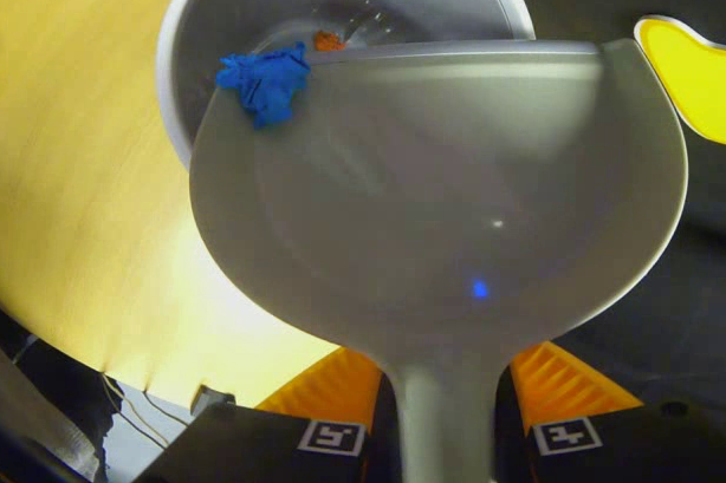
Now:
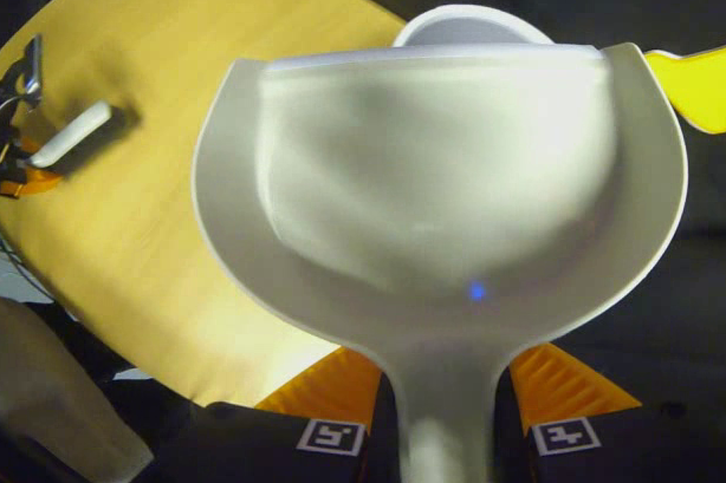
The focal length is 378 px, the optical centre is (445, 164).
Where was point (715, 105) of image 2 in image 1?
[723, 117]
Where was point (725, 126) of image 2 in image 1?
out of view
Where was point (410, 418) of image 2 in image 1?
on the gripper
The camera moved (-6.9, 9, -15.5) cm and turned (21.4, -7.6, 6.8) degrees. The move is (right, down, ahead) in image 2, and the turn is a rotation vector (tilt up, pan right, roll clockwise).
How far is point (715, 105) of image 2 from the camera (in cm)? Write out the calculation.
Match in image 1: (723, 117)
Lens distortion: too large to triangulate
Estimated depth ≈ 34.9 cm
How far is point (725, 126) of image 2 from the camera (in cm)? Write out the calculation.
Match in image 1: out of view, so can't triangulate
Estimated depth ≈ 36.8 cm
